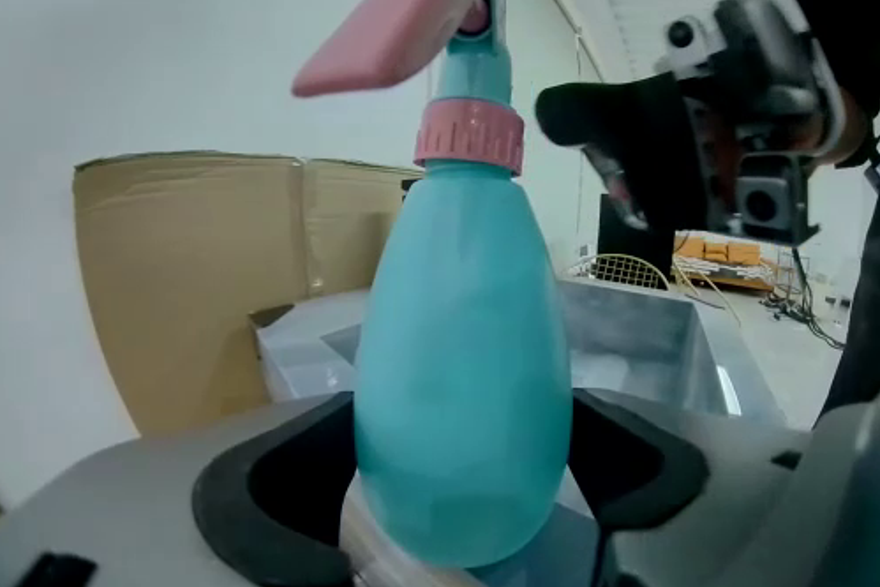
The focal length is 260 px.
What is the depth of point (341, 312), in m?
0.323
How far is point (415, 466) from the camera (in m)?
0.069
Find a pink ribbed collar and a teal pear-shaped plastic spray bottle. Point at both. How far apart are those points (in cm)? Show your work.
Pink ribbed collar: pixel (468, 134), depth: about 7.3 cm
Teal pear-shaped plastic spray bottle: pixel (461, 342), depth: about 6.8 cm
Difference across the image: about 5.8 cm
Depth difference = 7.3 - 6.8 = 0.5 cm
Total distance = sqrt(difference across the image^2 + depth difference^2) = sqrt(5.8^2 + 0.5^2) = 5.8 cm
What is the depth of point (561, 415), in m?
0.078
